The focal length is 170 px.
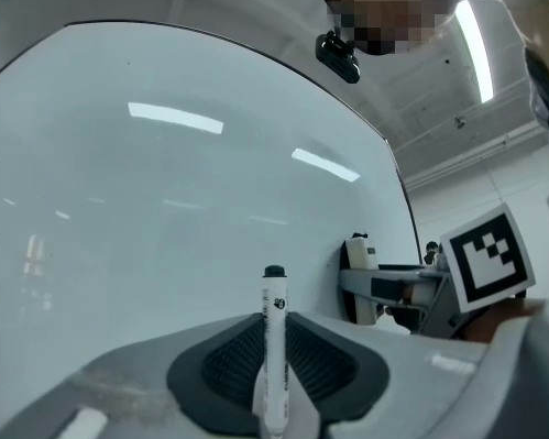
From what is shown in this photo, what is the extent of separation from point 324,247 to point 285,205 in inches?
2.90

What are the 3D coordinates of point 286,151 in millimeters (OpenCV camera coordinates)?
(18, -99, 233)

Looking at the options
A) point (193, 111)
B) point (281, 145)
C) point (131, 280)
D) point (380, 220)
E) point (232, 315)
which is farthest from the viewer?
point (380, 220)

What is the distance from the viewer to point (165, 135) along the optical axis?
5.85 inches

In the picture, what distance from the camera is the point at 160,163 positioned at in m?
0.139

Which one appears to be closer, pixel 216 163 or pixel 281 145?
pixel 216 163

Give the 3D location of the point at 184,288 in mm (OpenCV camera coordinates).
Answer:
(-73, 56, 117)

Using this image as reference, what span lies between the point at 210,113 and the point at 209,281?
200mm

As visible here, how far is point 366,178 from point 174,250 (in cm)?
37.6

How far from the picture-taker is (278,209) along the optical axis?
0.639ft

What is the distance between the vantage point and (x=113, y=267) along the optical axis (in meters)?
0.093

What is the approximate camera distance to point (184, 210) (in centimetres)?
14.0

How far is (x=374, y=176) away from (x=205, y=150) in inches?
14.71

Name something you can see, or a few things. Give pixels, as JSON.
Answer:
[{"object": "marker", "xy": [273, 321]}]

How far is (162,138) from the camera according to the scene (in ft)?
0.479

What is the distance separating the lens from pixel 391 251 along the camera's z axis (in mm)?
307

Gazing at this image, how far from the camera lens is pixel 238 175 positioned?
0.591ft

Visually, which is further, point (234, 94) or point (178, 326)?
point (234, 94)
